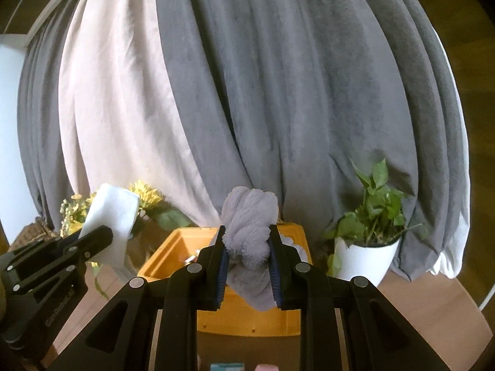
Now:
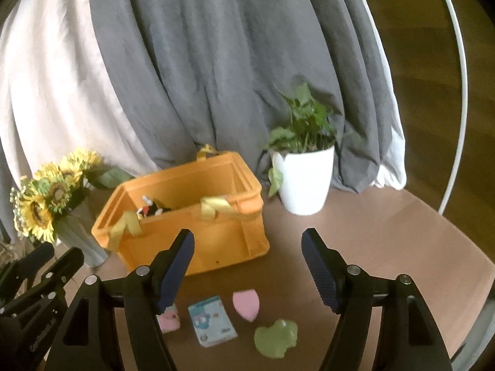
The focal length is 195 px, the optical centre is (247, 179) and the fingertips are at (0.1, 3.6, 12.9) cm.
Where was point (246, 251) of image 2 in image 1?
[283, 327]
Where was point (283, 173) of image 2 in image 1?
[342, 259]
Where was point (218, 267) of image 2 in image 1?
[252, 335]
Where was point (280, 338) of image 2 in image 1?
out of view
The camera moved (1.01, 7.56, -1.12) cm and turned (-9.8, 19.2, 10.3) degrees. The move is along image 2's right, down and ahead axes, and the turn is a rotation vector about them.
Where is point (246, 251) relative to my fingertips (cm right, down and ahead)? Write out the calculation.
Same point in image 1: (283, 327)
Lens distortion: too large to triangulate
Depth by eye ≈ 32.7 cm
Right of the camera ≈ -0.3 cm
Down from the camera ≈ 12.7 cm
Offset = (right, down, depth) − fingertips = (-0.3, 12.7, 32.7) − (0.1, 3.6, 12.9) = (-0.4, 9.1, 19.8) cm
If I closed now, would that point be between the fingertips? no
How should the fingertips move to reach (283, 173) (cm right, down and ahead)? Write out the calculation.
Same point in image 1: (342, 259)
Lens distortion: too large to triangulate
Depth by eye ≈ 36.9 cm
Right of the camera = (x − centre x) × depth / focal length = (283 − 247) × 36.9 / 195 = 6.8 cm
Down from the camera = (y − centre y) × depth / focal length = (173 − 179) × 36.9 / 195 = -1.1 cm
Offset = (right, down, depth) − fingertips = (6.8, -1.1, 36.9) − (0.1, 3.6, 12.9) = (6.7, -4.7, 24.0) cm
If I closed now, would that point be between the fingertips? no
